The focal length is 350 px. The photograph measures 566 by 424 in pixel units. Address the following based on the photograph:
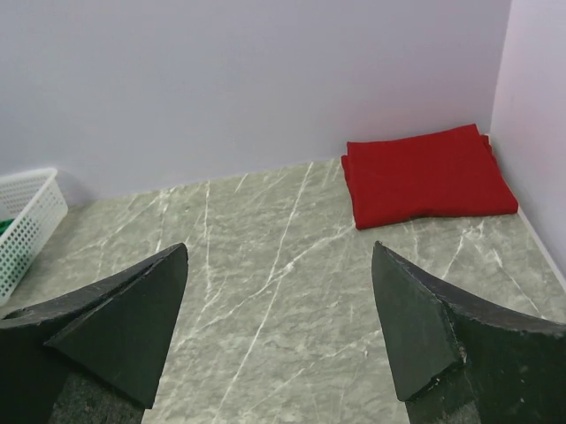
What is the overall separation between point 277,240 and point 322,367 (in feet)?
0.780

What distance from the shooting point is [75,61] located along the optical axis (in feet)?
2.068

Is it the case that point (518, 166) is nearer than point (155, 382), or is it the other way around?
point (155, 382)

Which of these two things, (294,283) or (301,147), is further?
(301,147)

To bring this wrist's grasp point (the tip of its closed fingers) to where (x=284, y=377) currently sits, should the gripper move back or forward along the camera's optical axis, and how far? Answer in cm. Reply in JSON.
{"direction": "forward", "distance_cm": 30.1}

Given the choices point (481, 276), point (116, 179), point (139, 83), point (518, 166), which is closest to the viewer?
point (481, 276)

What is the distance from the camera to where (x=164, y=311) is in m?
0.122

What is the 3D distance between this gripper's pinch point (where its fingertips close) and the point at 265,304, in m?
0.407

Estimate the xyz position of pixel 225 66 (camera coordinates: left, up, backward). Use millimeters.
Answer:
(116, 262, -628)

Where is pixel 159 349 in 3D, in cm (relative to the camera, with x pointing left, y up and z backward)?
(4.5, -4.8, -11.9)

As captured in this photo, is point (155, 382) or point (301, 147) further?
point (301, 147)

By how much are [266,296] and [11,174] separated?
2.404ft

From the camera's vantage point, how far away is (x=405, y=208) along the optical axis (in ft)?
1.859

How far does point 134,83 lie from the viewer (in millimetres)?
657

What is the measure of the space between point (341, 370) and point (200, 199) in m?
0.474

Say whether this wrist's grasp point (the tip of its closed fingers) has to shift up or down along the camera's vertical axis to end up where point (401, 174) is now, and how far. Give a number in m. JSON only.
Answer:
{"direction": "up", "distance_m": 0.084}

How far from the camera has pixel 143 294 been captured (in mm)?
106

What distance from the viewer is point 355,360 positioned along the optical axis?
1.456 feet

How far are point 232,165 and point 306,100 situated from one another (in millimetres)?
226

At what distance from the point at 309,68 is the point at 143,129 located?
1.202 feet

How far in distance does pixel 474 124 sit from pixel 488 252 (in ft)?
0.965

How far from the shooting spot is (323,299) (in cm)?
51.6

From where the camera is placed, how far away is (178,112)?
69.6 cm

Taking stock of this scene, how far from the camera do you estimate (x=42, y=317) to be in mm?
72

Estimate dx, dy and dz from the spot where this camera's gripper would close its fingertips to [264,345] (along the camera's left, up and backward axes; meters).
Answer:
(0.030, -0.172, -0.339)

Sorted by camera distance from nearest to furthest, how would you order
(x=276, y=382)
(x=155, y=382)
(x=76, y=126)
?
1. (x=155, y=382)
2. (x=276, y=382)
3. (x=76, y=126)

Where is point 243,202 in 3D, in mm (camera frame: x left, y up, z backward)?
(96, 16, -717)
